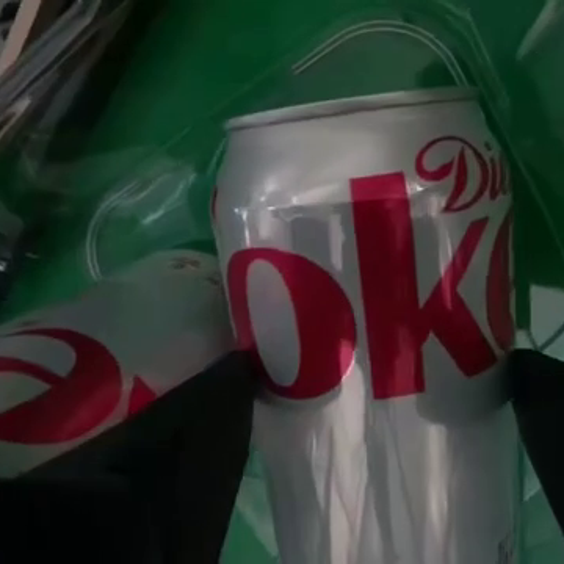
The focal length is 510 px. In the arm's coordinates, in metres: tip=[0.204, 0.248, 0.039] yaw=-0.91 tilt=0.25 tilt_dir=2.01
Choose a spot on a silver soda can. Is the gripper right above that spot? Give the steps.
Silver soda can: at (367, 282)
Spot straight below the gripper: (379, 375)
Offset right in the image ≈ 0.000 m
Offset up in the image ≈ 0.026 m
Image right, in the arm's axes = (cos(yaw), sin(yaw)) = (cos(-0.91), sin(-0.91)) = (0.614, -0.790)
Image up, in the arm's axes = (-sin(yaw), cos(yaw)) = (0.790, 0.614)
Move = offset right × image right + offset up × image up = 0.000 × (0.614, -0.790) + 0.026 × (0.790, 0.614) = (0.021, 0.016) m
Target = tip + move = (0.204, 0.248) + (0.021, 0.016) = (0.225, 0.264) m
Distance to move = √(0.021² + 0.016²) = 0.026 m
Lined up (within 0.02 m)? 0.026 ≥ 0.02, so no
